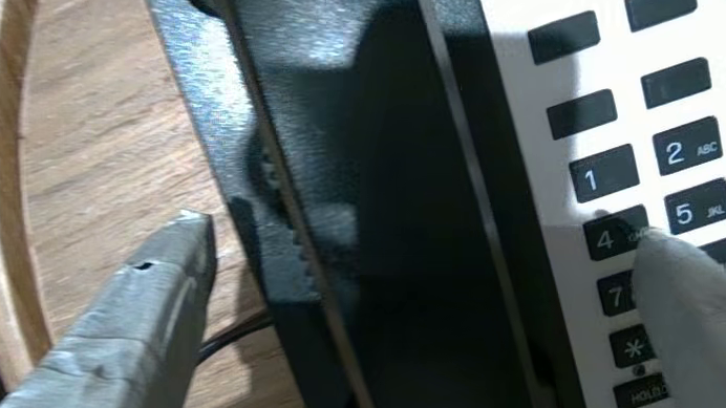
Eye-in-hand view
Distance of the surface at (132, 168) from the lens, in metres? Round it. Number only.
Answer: 0.21
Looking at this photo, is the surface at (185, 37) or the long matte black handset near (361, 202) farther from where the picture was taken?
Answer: surface at (185, 37)
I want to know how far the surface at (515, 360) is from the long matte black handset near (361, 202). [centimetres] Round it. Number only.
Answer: 4
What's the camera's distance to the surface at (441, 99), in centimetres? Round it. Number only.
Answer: 13
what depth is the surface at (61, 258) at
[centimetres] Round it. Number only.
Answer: 21
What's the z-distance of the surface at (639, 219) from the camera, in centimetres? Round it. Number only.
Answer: 17
